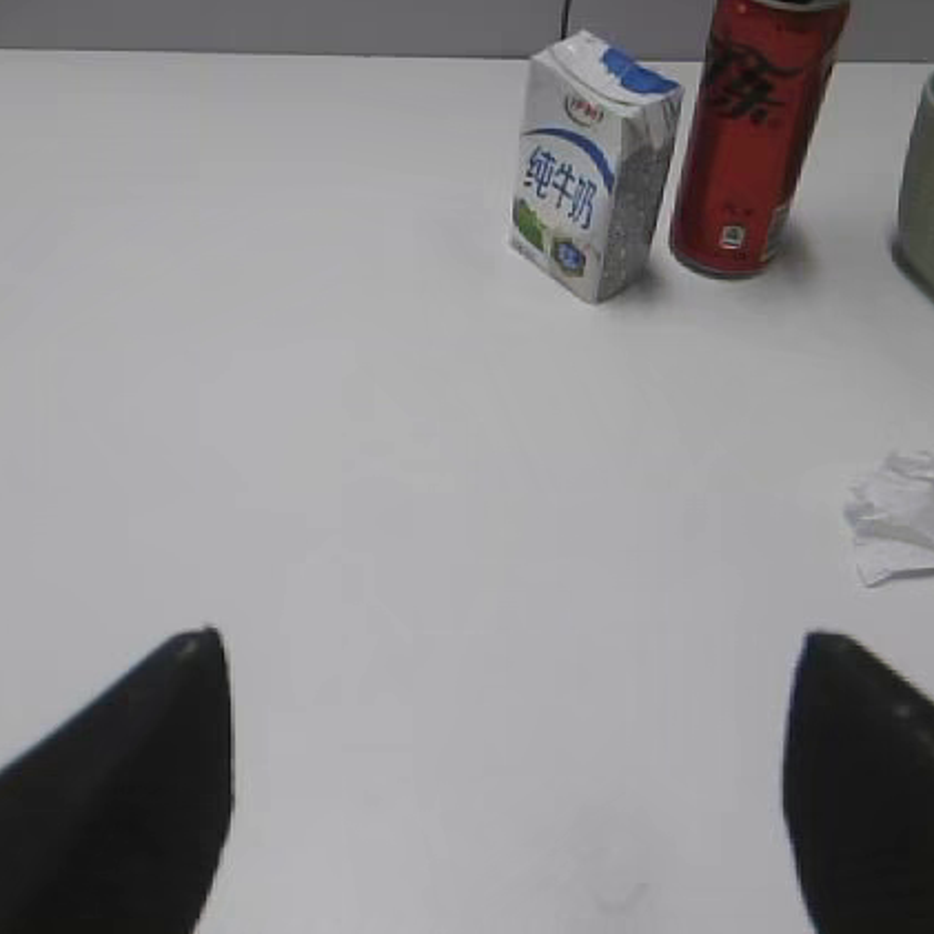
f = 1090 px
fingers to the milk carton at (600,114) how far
36.6 centimetres

